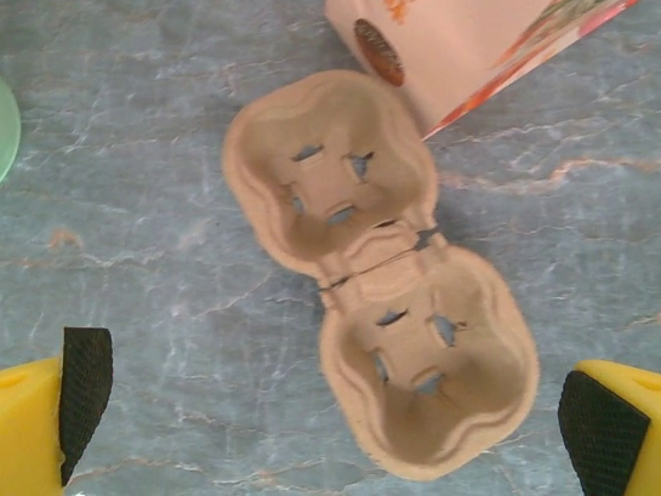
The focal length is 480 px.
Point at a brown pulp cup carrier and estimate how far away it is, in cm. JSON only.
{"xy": [428, 355], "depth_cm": 28.6}
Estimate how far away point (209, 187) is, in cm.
29.4
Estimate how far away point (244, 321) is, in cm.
28.1
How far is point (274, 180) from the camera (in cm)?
29.2
